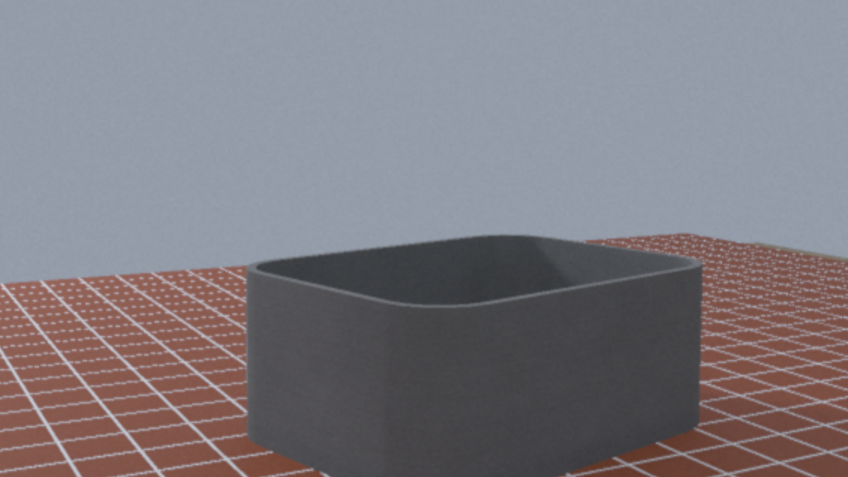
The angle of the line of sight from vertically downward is 82°.
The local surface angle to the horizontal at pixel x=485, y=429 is 90°.
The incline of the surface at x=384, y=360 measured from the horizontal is 90°.
